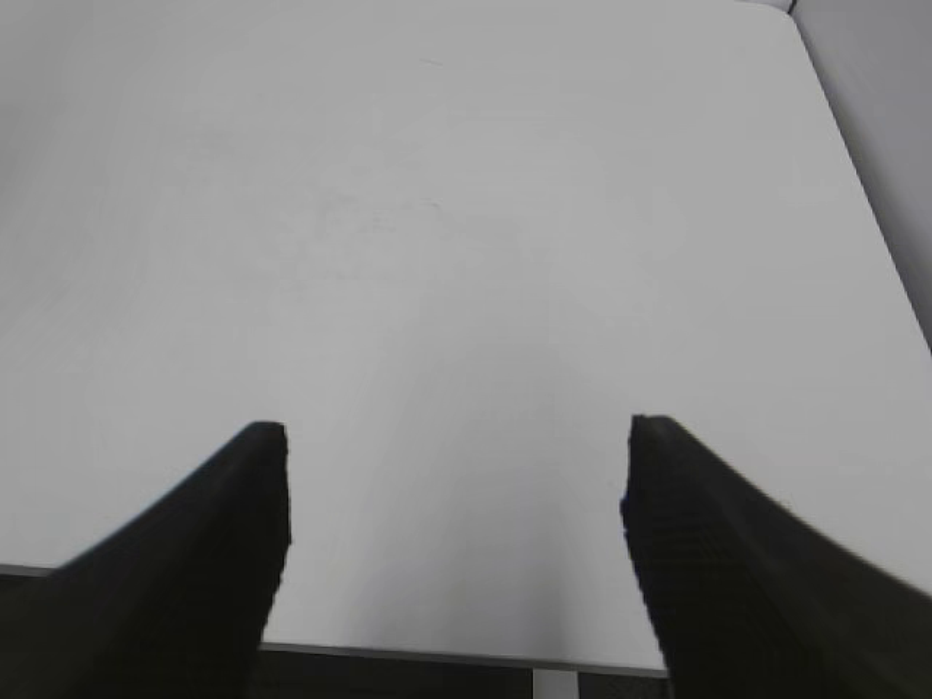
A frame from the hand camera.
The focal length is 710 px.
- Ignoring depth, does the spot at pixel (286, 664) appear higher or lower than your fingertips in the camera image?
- lower
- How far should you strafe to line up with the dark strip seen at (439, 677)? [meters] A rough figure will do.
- 0.01 metres left
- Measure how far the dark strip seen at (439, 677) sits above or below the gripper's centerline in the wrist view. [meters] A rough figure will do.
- 0.21 metres down
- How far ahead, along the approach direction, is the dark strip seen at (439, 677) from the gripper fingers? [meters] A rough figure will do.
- 0.13 metres
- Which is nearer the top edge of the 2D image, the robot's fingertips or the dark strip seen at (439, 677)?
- the robot's fingertips
